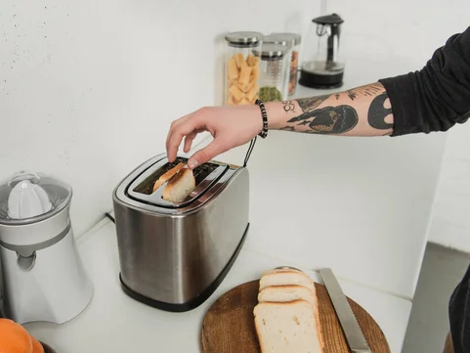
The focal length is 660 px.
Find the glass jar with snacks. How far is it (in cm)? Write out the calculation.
Location: (241, 67)
Endpoints: (239, 104), (244, 31)
Size in pixels = sqrt((244 - 239)^2 + (104 - 31)^2) = 73 px
Actual size ≈ 16.5 cm
Depth = focal length * actual size / size in pixels = 660 * 16.5 / 73 = 149.2 cm
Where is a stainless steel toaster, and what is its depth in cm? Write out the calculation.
Location: (179, 233)
Endpoints: (138, 299), (222, 164)
Size in pixels = sqrt((222 - 138)^2 + (299 - 164)^2) = 159 px
Actual size ≈ 24.2 cm
Depth = focal length * actual size / size in pixels = 660 * 24.2 / 159 = 100.5 cm
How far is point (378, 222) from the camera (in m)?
1.226
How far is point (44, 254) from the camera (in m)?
0.944
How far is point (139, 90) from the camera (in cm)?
127.9
